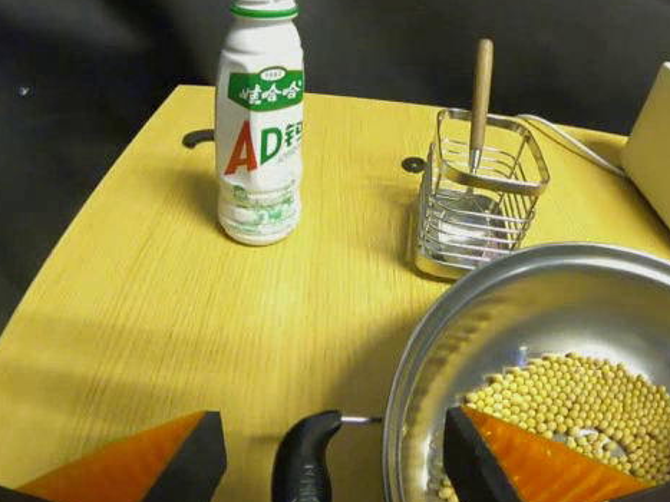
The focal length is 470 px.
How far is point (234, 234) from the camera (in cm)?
33.0
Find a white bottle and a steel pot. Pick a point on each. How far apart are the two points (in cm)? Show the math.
White bottle: at (258, 115), depth ~ 26.4 cm
Steel pot: at (564, 301), depth ~ 26.4 cm
Offset across the image ~ 22.7 cm
Depth offset = 26.4 - 26.4 = 0.0 cm
Total distance = sqrt(offset across the image**2 + depth offset**2) = sqrt(22.7**2 + 0.0**2) = 22.7 cm
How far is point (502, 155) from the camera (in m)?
0.331
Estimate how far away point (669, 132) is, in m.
0.413
